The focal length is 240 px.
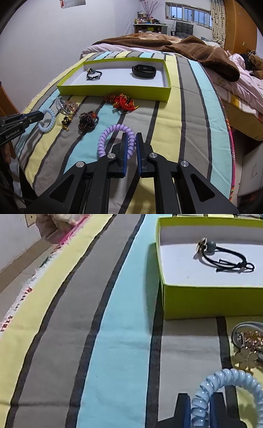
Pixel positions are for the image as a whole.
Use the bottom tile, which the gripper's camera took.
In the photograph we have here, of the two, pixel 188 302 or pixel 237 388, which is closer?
pixel 237 388

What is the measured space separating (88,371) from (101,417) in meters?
0.037

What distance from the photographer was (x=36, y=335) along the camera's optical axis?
19.9 centimetres

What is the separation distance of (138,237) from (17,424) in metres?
0.263

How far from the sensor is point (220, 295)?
0.172 m

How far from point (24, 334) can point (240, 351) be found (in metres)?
0.180

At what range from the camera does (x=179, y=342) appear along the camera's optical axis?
176 mm

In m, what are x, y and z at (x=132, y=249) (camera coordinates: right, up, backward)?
(-0.002, 0.087, -0.286)

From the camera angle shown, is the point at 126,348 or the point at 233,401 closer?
the point at 233,401

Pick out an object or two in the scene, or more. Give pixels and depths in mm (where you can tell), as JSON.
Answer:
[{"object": "pale blue spiral hair tie", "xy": [244, 386]}, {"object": "striped bedspread", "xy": [109, 343], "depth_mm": 183}]

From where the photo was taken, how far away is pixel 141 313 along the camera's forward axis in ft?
0.665

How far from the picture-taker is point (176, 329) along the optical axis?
7.29 inches

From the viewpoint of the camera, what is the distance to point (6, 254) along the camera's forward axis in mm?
1196

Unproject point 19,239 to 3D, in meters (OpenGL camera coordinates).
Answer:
(-0.684, 0.469, -1.249)

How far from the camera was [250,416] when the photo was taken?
0.127 metres

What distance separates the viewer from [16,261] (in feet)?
4.193

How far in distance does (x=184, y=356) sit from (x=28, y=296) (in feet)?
0.575

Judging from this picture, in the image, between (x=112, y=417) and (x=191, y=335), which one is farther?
(x=191, y=335)
